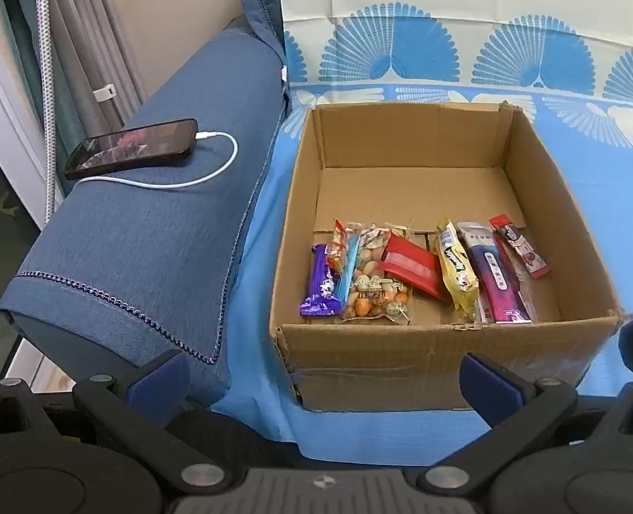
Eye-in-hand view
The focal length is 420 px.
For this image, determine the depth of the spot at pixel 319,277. Approx. 16.1 inches
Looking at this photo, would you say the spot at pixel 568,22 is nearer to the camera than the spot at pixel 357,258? Nope
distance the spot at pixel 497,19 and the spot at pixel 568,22 Approx. 6.0 inches
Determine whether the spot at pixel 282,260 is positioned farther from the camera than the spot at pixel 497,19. Nope
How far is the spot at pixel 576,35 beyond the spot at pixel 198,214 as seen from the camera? Approx. 7.6 inches
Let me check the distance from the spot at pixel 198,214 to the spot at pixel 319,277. Approx. 5.5 inches
